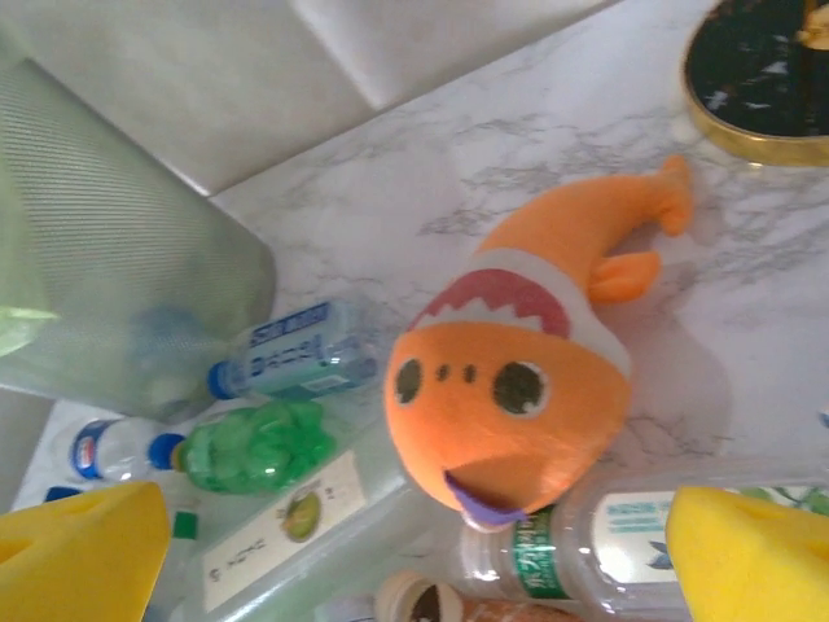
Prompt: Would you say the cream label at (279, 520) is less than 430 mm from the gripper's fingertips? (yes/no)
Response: Yes.

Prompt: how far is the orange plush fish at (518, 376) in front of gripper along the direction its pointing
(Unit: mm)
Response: 114 mm.

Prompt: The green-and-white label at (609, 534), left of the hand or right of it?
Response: Right.

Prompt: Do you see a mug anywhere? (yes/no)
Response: No.

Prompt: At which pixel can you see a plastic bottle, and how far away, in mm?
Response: (292, 351), 346 mm

